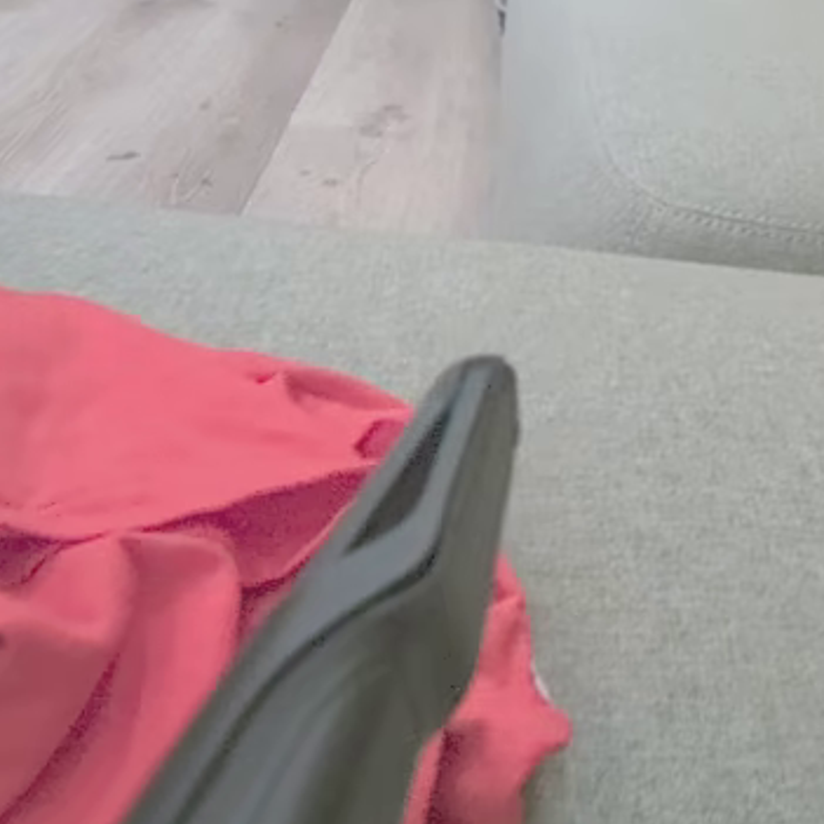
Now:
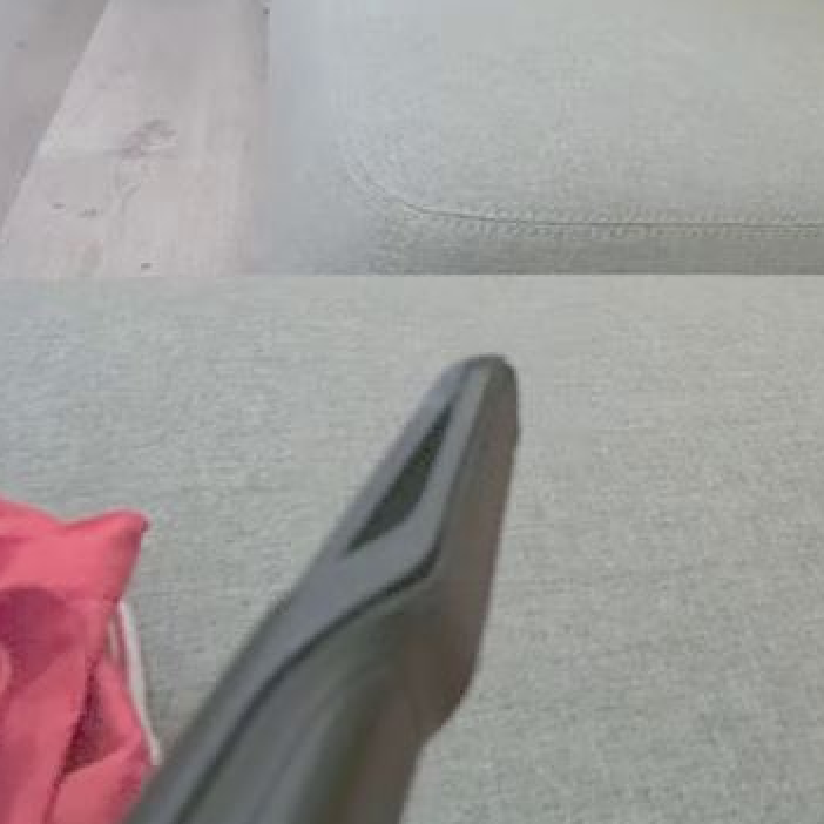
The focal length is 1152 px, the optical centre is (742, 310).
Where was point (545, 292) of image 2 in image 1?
[789, 287]
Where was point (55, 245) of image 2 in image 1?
[299, 208]
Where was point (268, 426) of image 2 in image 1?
[568, 371]
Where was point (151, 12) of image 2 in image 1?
[392, 4]
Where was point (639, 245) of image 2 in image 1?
out of view
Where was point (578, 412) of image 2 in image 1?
out of view
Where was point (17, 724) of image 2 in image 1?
hidden
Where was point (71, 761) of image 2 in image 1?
hidden
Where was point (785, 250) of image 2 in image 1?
out of view
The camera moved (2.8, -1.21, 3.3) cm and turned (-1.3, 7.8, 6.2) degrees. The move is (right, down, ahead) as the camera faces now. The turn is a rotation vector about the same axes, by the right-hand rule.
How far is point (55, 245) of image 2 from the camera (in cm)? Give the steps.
Match in image 1: (299, 208)
Lens distortion: too large to triangulate
Depth by eye ~ 113.0 cm
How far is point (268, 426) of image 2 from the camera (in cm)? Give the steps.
Match in image 1: (568, 371)
Lens distortion: small
Corrected for the turn = (568, 371) rotated by (1.3, -7.8, -6.2) degrees = (410, 374)
Parallax in x = 410 - 268 = 142 px
Pixels from centre = 410 - 742 = -332 px
Depth = (focal length * move right - pixels from centre * move ahead) / parallax = (1152 * 2.8 - (-332) * 3.3) / 142 = (3225.6 - (-1095.6)) / 142 = 4321.2 / 142 = 30.4 cm
